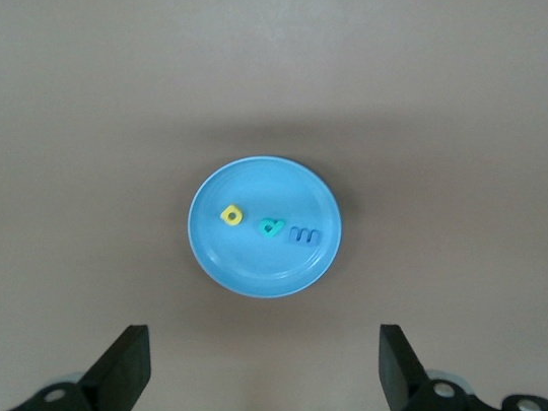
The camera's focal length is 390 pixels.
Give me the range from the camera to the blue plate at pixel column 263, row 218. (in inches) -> 20.6 in
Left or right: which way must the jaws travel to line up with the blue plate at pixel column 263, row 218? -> left
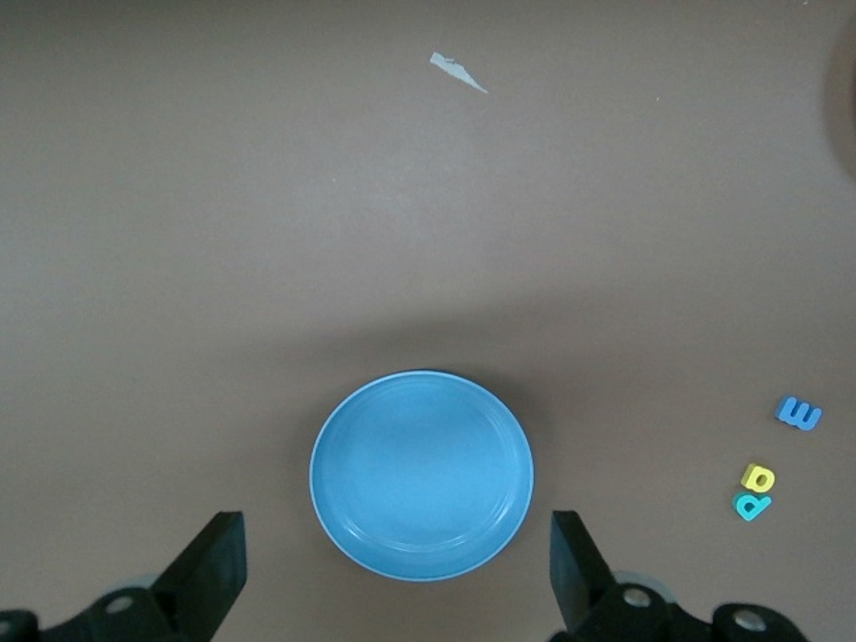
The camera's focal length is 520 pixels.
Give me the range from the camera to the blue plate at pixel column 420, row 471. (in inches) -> 18.7 in
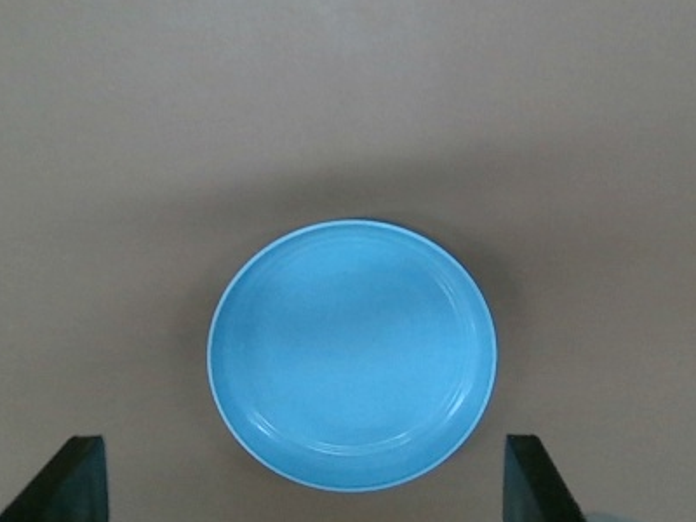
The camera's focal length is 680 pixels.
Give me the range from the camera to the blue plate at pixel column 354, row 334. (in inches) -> 18.8 in
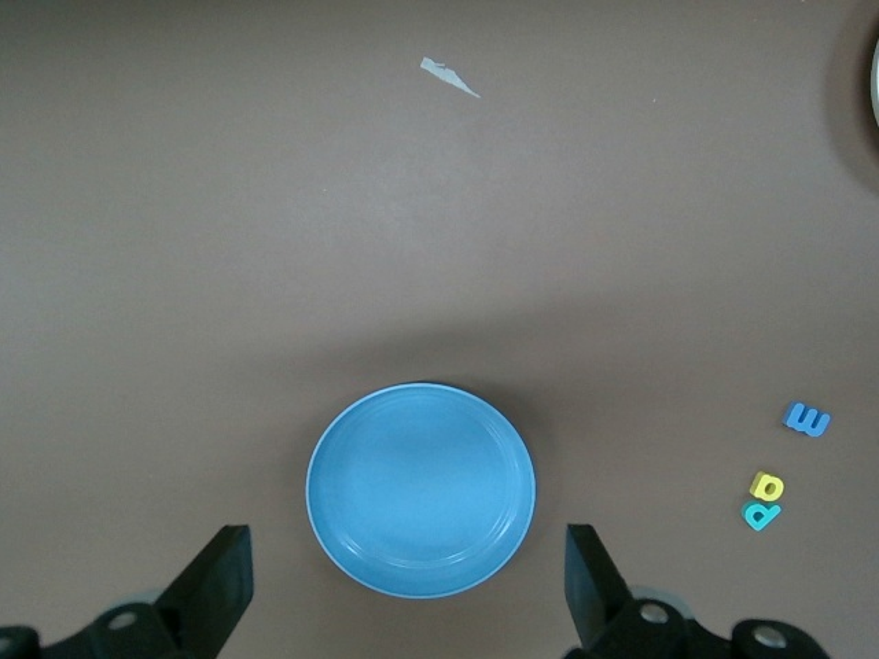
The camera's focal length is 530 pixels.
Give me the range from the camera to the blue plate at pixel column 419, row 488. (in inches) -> 18.8 in
